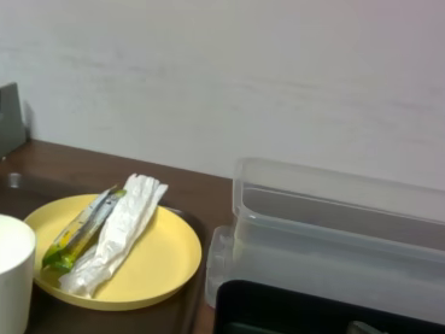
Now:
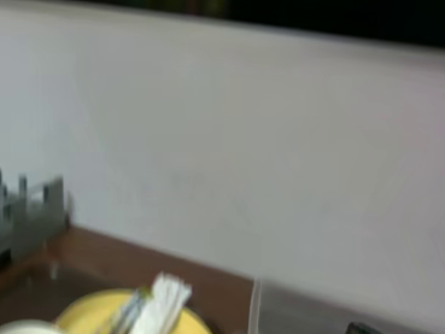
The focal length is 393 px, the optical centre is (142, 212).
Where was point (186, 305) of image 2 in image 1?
[163, 203]
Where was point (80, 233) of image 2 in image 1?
[43, 146]
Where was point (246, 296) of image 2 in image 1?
[227, 192]
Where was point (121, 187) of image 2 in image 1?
[83, 89]
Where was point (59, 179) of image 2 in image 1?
[13, 84]
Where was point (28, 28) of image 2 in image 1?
out of view
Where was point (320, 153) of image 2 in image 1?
[300, 26]
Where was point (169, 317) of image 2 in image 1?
[145, 212]
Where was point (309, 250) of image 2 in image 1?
[290, 140]
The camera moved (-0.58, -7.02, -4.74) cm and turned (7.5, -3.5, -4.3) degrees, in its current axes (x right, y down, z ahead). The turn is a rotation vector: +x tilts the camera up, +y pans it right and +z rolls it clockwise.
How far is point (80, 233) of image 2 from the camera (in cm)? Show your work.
Match in image 1: (43, 146)
Lens distortion: small
Corrected for the turn = (43, 146) rotated by (-7.5, 3.5, 4.3) degrees = (73, 192)
Disparity in y = 192 − 233 = -41 px
Pixels from centre = 192 − 212 = -20 px
Depth = (focal length × move down − pixels from centre × move ahead) ÷ disparity = (393 × (-7.02) − (-20) × (-4.74)) ÷ (-41) = (-2758.86 − 94.8) ÷ (-41) = -2853.66 ÷ (-41) = 69.6 cm
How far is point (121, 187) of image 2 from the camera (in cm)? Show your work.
Match in image 1: (83, 89)
Lens distortion: small
Corrected for the turn = (83, 89) rotated by (-7.5, 3.5, 4.3) degrees = (116, 141)
Disparity in y = 141 − 187 = -46 px
Pixels from centre = 141 − 212 = -71 px
Depth = (focal length × move down − pixels from centre × move ahead) ÷ disparity = (393 × (-7.02) − (-71) × (-4.74)) ÷ (-46) = (-2758.86 − 336.54) ÷ (-46) = -3095.4 ÷ (-46) = 67.3 cm
